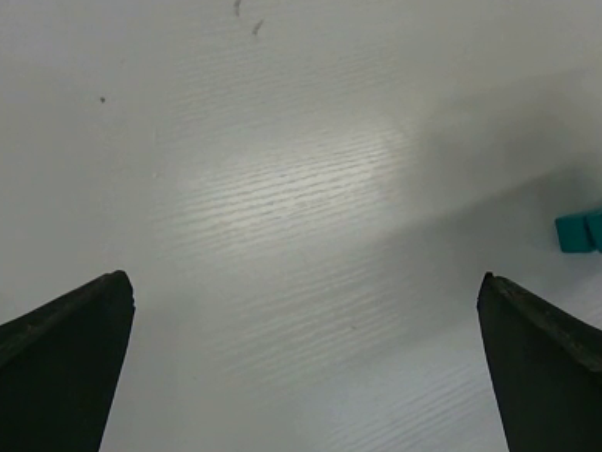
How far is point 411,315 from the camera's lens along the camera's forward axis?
0.37 m

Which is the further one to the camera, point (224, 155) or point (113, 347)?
point (224, 155)

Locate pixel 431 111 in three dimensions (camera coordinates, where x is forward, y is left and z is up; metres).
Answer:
(0.377, -0.083, 0.072)

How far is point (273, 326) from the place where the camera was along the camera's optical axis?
1.105ft

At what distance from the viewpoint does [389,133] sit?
367 mm

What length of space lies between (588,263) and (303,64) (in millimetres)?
243

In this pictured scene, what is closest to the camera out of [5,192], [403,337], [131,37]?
[5,192]

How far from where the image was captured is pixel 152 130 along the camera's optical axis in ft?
1.05

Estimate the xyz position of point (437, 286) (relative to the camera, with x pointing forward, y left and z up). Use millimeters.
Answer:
(373, -85, -37)

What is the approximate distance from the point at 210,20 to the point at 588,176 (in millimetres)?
279

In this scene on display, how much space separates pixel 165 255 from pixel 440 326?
0.565ft

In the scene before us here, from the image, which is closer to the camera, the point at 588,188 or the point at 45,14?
the point at 45,14

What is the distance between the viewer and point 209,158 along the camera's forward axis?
329 millimetres

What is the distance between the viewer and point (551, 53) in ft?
1.35

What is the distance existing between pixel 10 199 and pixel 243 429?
0.548 feet

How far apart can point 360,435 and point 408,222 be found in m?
0.13

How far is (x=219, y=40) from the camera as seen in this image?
1.096 feet

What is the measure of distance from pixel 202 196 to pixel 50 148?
7.9 cm

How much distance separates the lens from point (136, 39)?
31.9cm

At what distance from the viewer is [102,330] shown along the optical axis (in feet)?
0.44

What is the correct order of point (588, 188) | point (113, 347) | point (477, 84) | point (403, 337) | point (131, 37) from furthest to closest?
point (588, 188)
point (477, 84)
point (403, 337)
point (131, 37)
point (113, 347)

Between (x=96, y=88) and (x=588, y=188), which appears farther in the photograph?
(x=588, y=188)

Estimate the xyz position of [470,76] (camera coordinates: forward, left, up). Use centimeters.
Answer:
(38.8, -11.1, 9.8)
